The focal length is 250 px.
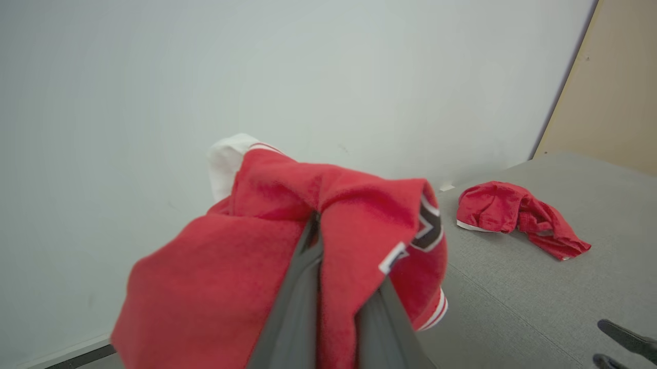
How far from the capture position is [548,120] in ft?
4.532

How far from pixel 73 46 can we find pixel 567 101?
70.51 inches

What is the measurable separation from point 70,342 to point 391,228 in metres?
0.823

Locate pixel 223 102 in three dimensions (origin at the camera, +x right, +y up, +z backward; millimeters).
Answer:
(-210, 185, -492)

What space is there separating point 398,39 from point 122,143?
2.164 feet

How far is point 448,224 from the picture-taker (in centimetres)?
54.2

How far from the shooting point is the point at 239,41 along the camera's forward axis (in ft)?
1.507

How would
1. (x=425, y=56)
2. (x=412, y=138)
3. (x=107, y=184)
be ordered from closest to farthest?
(x=107, y=184), (x=425, y=56), (x=412, y=138)

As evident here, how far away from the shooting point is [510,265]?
443mm

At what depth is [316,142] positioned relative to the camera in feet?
2.124

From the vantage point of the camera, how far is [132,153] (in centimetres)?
44.7

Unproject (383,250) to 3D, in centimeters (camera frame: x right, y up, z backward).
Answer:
(1.6, -1.7, -7.6)

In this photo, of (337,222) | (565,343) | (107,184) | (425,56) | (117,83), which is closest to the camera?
(337,222)

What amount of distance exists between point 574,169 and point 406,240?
985 mm

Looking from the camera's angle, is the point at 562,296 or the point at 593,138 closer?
the point at 562,296

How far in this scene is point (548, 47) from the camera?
3.386ft

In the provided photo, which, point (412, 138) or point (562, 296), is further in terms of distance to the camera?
point (412, 138)

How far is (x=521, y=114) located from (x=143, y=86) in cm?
146.3

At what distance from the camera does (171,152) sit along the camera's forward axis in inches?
18.98

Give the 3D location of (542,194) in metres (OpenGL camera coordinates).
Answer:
(0.550, 0.004, -0.630)

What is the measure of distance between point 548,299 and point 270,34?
67.8 cm

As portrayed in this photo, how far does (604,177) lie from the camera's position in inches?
26.86

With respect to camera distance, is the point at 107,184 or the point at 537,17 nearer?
the point at 107,184
